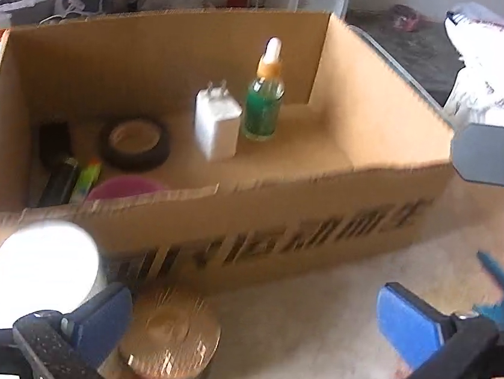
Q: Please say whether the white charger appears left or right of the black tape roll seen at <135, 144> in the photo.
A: right
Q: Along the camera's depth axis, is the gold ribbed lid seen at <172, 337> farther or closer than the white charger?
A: closer
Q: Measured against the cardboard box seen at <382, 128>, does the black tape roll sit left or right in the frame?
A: left
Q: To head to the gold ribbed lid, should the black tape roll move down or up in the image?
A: down
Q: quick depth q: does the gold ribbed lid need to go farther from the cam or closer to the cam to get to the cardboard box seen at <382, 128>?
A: farther
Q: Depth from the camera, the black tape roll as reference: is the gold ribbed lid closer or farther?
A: closer
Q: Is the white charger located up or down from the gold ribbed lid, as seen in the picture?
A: up
